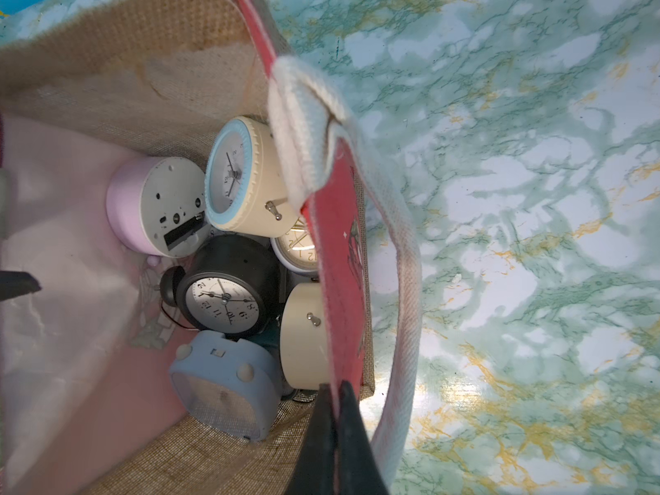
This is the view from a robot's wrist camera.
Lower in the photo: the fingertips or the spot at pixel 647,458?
The spot at pixel 647,458
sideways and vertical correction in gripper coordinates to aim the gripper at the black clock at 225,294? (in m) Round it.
Left 0.08 metres; down 0.06 metres
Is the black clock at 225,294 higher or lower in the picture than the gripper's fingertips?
Higher
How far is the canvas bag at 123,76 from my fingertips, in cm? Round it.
16 centimetres
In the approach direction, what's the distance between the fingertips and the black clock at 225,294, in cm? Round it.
13 centimetres
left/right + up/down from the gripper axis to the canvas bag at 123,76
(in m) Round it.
Left 0.09 metres; up 0.10 metres
